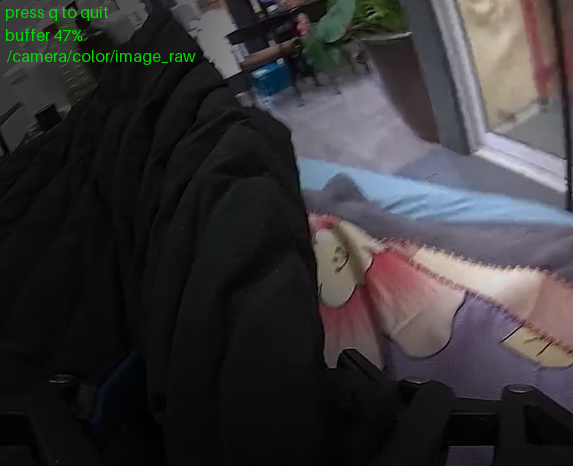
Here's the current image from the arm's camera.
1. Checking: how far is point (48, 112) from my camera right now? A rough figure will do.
That's 0.7 m.
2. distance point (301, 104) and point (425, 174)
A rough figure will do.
About 1.5 m.
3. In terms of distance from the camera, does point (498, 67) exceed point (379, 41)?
Nope.
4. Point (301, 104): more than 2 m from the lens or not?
Yep.
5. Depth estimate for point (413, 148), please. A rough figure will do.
About 2.0 m.
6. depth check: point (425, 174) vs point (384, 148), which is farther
That would be point (384, 148).
